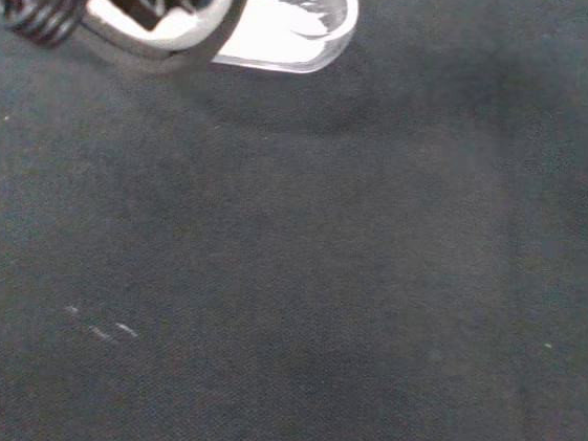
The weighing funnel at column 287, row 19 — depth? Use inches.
8.0 in
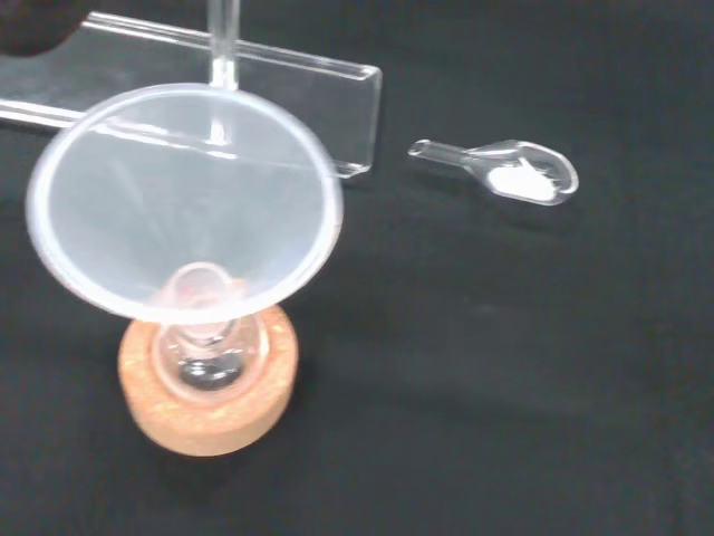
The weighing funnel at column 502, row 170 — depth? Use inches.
18.6 in
